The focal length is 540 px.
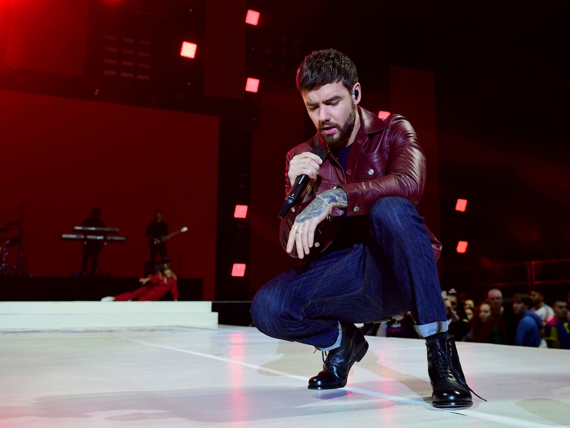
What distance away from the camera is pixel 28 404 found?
3.85 feet

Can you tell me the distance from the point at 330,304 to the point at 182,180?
7.87 meters

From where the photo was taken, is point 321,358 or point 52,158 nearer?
point 321,358

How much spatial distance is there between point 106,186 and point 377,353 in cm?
722

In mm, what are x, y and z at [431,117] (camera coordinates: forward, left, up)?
(8455, -2312, 1523)

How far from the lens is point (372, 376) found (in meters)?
1.58

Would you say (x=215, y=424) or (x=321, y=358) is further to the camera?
(x=321, y=358)

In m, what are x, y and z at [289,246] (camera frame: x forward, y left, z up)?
(1.24, -0.01, -0.08)

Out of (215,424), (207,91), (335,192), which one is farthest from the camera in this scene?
(207,91)

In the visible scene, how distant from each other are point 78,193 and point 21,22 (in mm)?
2532

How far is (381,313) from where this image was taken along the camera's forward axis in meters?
1.40

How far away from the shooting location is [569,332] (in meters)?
3.65

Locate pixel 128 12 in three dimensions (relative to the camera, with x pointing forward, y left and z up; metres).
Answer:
(7.28, 2.10, 2.71)

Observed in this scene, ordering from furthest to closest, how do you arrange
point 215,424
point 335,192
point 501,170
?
point 501,170
point 335,192
point 215,424

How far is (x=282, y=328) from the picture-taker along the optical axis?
1.38m

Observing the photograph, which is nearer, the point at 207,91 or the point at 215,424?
the point at 215,424

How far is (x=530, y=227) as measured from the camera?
6570 millimetres

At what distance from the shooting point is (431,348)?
116 centimetres

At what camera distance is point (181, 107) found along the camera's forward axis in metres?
8.24

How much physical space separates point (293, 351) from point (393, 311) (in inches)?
45.8

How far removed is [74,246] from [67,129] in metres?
1.80

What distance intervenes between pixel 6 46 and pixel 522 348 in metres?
7.13

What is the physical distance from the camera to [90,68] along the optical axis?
24.3ft
